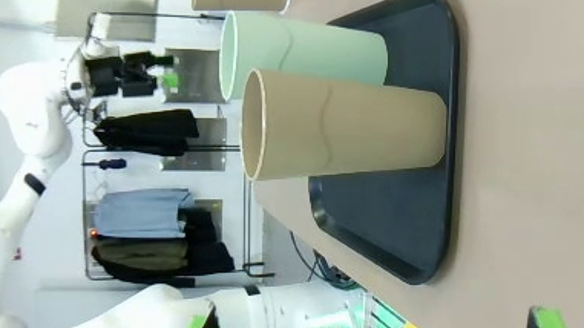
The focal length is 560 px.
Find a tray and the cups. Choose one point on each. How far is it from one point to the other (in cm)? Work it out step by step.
Tray: pixel (399, 215), depth ≈ 53.0 cm
Cups: pixel (337, 124), depth ≈ 40.4 cm
Difference across the image ≈ 9.1 cm
Depth difference = 53.0 − 40.4 = 12.6 cm
Straight-line distance = √(difference across the image² + depth difference²) = √(9.1² + 12.6²) = 15.5 cm
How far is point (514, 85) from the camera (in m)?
0.380
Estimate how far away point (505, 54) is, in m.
0.387
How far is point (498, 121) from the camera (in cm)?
39.6
